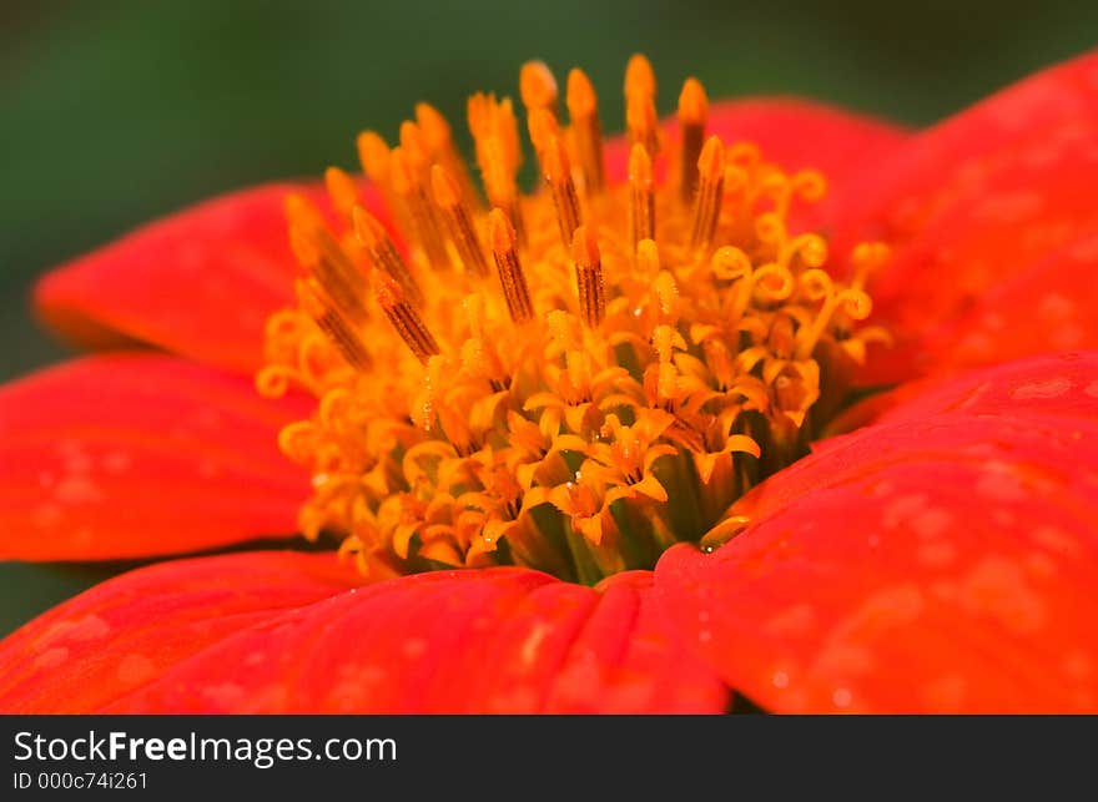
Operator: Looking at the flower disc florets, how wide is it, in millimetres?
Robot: 19 mm
